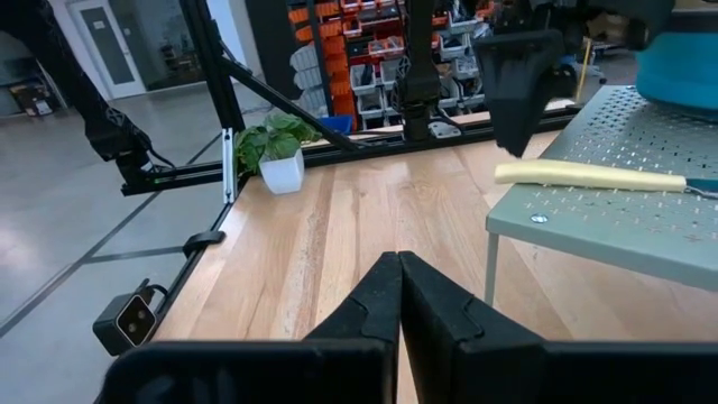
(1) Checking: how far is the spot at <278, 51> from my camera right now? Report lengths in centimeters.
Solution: 359.7 cm, roughly.
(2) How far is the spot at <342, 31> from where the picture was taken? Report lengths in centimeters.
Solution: The spot at <342, 31> sits about 242.2 cm away.
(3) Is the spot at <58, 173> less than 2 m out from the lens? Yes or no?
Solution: No.
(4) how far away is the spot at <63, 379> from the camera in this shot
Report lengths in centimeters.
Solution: Roughly 146.6 cm.
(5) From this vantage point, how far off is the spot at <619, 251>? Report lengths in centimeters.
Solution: It's 18.8 cm away.
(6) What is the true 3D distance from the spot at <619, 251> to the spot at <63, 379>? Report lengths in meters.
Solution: approx 1.983 m
